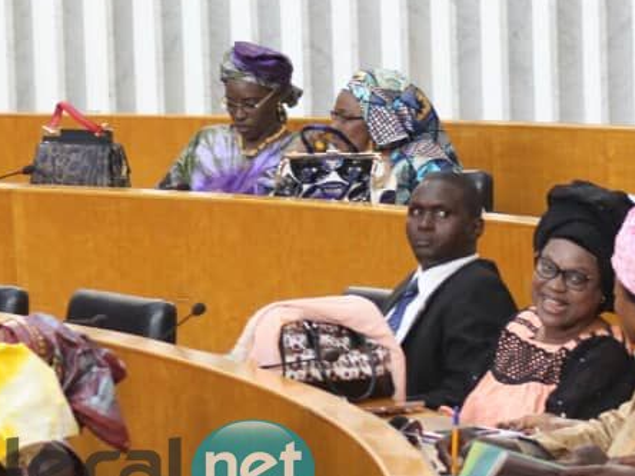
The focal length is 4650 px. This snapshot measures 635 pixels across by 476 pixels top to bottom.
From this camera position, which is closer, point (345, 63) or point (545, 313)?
point (545, 313)

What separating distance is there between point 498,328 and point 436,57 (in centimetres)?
904

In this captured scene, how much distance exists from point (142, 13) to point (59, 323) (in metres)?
11.0

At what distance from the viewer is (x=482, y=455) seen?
7322 millimetres

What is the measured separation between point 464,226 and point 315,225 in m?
2.65

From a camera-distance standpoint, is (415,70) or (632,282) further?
(415,70)

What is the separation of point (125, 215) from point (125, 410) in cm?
410

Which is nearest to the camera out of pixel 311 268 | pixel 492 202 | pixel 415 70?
pixel 311 268

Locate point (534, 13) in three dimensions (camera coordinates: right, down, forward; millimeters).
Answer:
(922, -956, 19867)

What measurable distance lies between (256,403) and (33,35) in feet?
38.0

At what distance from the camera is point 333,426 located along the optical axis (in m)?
9.16

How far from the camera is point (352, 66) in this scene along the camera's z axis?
67.1 feet

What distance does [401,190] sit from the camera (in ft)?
49.3

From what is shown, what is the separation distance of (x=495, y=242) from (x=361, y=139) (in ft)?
8.52

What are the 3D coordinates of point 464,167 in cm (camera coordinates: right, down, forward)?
(55, -26, 1753)

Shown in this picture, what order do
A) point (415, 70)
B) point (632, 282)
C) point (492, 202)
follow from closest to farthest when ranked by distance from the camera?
point (632, 282)
point (492, 202)
point (415, 70)

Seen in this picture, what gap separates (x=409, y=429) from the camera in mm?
9930

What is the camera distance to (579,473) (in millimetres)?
7299

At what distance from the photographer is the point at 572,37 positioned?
19825 millimetres

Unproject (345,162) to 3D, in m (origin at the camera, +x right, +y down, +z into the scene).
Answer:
(0.09, -0.25, 15.21)

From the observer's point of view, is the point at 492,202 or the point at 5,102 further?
the point at 5,102

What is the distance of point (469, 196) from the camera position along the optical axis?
11678mm

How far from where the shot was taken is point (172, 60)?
69.5ft
